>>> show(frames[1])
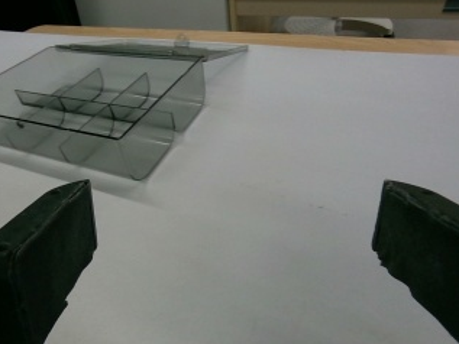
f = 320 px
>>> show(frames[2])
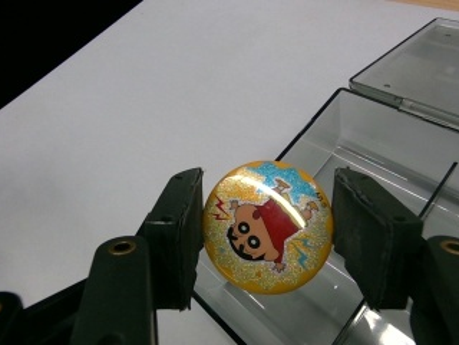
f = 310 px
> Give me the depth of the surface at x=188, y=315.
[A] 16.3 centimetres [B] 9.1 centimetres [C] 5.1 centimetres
A
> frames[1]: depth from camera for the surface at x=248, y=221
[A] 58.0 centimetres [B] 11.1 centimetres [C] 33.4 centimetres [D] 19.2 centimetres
D
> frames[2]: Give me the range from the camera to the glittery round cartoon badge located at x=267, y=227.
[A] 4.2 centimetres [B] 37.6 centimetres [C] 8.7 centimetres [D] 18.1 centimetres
C
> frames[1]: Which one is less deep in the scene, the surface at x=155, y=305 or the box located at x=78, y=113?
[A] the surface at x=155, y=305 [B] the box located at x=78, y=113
A
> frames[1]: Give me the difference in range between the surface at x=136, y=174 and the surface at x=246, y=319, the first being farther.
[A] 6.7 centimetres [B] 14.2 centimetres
A
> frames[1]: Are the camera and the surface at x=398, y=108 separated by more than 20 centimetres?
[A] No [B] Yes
B
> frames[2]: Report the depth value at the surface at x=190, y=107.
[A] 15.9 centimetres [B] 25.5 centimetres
B
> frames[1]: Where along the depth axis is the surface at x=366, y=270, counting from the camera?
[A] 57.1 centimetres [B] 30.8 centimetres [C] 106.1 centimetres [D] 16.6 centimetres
D
